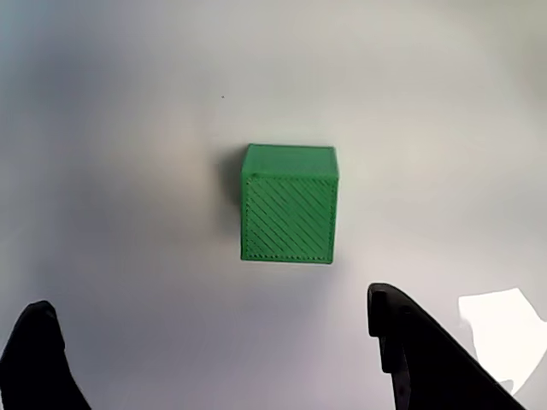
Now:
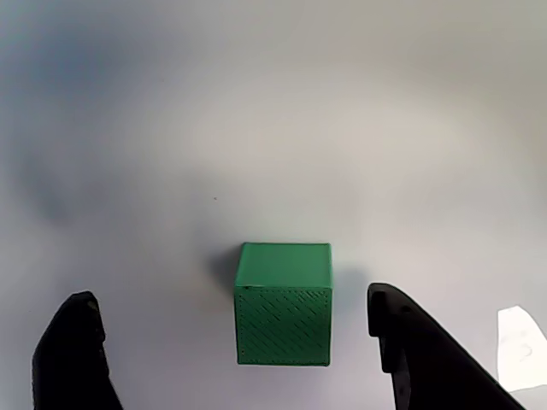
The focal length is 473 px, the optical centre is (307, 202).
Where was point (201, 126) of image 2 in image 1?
[214, 31]
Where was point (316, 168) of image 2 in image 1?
[323, 71]
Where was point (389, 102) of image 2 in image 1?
[394, 14]
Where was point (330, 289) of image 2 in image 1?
[336, 179]
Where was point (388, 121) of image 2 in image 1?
[393, 31]
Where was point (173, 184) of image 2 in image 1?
[183, 86]
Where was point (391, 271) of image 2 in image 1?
[394, 180]
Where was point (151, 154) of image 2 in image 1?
[163, 58]
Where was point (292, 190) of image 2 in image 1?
[299, 93]
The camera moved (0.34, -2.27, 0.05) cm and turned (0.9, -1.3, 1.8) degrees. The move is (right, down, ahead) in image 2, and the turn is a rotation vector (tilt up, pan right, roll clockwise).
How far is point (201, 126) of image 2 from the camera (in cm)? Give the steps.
Match in image 1: (214, 31)
Lens distortion: too large to triangulate
Estimated depth ≈ 11.2 cm
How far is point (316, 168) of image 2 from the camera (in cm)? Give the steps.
Match in image 1: (323, 71)
Lens distortion: small
Corrected for the turn = (323, 71) rotated by (-0.9, 1.3, -1.8) degrees = (330, 78)
Parallax in y = 78 - 168 = -90 px
Pixels from centre = 78 - 202 = -124 px
Depth = (focal length * move down - pixels from centre * move ahead) / parallax = (473 * (-2.27) - (-124) * 0.05) / (-90) = (-1073.71 - (-6.2)) / (-90) = -1067.51 / (-90) = 11.9 cm
